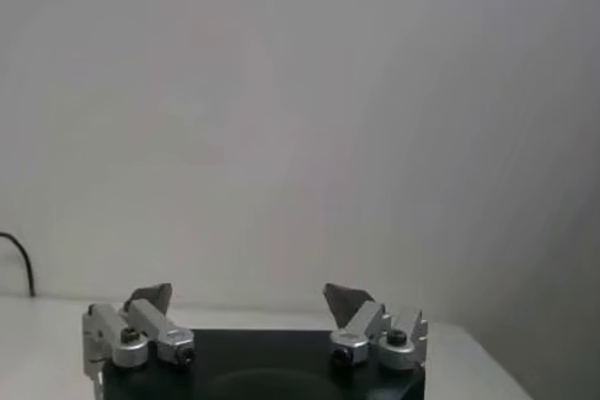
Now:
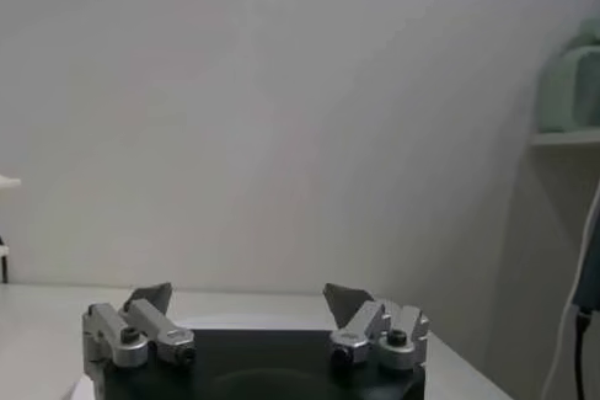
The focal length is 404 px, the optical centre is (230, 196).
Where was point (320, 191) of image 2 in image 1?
[363, 194]
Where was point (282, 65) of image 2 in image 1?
[311, 47]
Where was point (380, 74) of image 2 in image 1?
[436, 48]
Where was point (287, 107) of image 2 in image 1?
[319, 97]
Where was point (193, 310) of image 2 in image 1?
hidden
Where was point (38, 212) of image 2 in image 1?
[57, 223]
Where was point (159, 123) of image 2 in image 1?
[174, 124]
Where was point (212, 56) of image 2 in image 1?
[229, 43]
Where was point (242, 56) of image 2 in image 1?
[264, 40]
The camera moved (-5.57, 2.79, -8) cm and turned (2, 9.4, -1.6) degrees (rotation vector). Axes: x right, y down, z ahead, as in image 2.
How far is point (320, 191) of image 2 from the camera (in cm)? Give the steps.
Match in image 1: (363, 194)
Lens distortion: small
With the camera's turn undone = (363, 194) rotated by (-2, -9.4, 1.6) degrees = (293, 211)
Shift in x = 293 - 320 = -27 px
Pixels from centre = 293 - 230 = 63 px
Depth = (focal length * move right - pixels from centre * move ahead) / shift = (404 * (-5.57) - 63 * (-8)) / (-27) = (-2250.28 - (-504)) / (-27) = -1746.28 / (-27) = 64.7 cm
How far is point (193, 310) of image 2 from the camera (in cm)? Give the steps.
Match in image 1: hidden, so can't triangulate
Depth by eye ~ 57.4 cm
